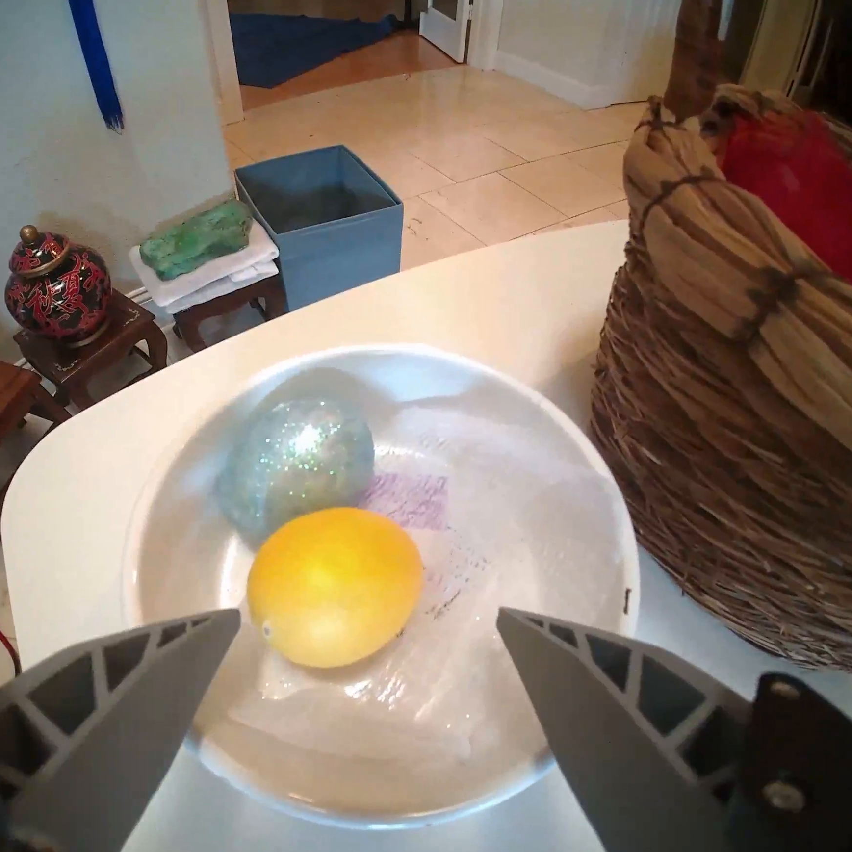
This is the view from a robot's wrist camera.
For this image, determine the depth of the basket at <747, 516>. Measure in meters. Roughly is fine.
0.12 m.
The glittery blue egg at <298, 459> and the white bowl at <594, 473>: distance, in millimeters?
86 mm.
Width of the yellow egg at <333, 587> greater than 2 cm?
Yes.
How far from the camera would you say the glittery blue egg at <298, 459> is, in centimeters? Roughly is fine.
14 cm.
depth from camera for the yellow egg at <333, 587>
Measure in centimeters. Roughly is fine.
12 cm.
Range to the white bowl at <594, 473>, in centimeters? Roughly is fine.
13 cm.
